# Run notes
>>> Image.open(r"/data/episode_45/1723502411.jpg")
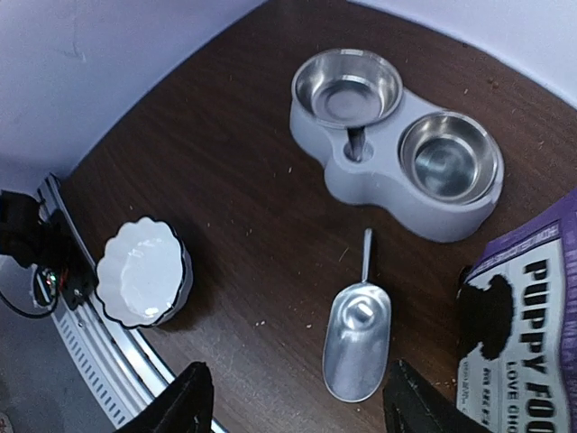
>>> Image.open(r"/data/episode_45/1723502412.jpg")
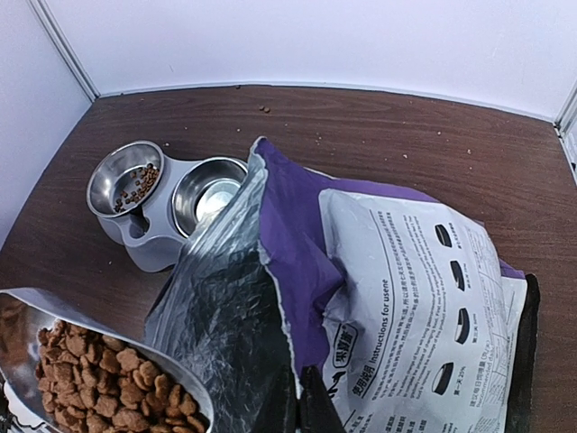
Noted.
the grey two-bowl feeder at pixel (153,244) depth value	359 mm.
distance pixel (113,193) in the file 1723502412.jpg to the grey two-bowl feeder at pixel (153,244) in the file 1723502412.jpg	153 mm.
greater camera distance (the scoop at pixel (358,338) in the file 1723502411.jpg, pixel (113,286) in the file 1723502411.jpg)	Pixel (113,286) in the file 1723502411.jpg.
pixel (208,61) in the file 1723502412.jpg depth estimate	582 mm.
